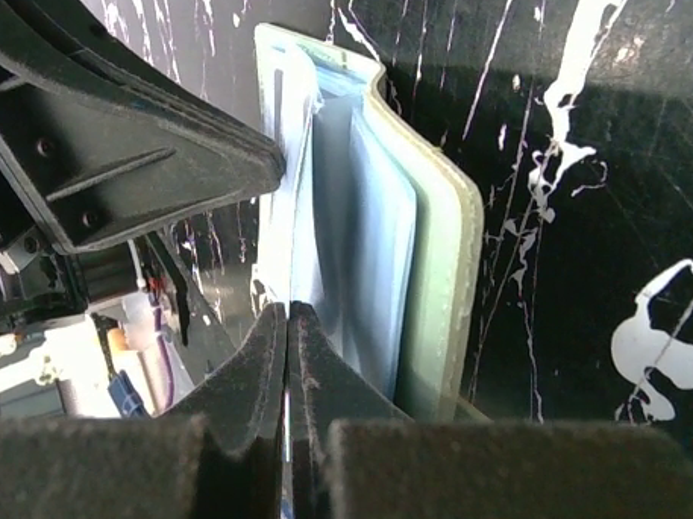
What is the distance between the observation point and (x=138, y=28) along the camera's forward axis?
14.08 inches

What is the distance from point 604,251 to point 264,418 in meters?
0.07

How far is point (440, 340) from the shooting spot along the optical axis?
12.5cm

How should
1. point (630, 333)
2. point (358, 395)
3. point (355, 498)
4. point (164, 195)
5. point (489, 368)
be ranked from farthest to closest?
point (164, 195)
point (489, 368)
point (630, 333)
point (358, 395)
point (355, 498)

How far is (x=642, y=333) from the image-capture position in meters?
0.11

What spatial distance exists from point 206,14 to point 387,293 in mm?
178

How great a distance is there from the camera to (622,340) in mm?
116

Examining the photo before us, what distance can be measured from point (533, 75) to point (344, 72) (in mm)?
66

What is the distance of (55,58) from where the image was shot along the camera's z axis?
0.17 metres

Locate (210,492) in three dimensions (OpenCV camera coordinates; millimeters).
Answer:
(-9, 15, 38)

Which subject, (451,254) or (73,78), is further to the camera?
(73,78)

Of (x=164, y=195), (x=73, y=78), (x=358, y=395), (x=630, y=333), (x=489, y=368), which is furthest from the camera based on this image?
(x=164, y=195)

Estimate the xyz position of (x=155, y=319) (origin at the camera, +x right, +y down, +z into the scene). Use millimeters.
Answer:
(-199, 62, 607)

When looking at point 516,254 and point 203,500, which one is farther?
point 516,254

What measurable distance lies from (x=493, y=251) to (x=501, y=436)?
10.8 cm

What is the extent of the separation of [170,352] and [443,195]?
0.51m

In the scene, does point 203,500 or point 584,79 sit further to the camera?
point 584,79

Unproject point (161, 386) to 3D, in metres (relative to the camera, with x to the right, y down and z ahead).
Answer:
(-0.237, 0.162, 0.748)

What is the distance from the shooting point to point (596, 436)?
1.37 inches

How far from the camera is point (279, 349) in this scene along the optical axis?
0.360 ft

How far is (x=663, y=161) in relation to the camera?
0.325 ft

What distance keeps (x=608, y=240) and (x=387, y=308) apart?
0.157ft

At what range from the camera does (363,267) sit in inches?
5.74
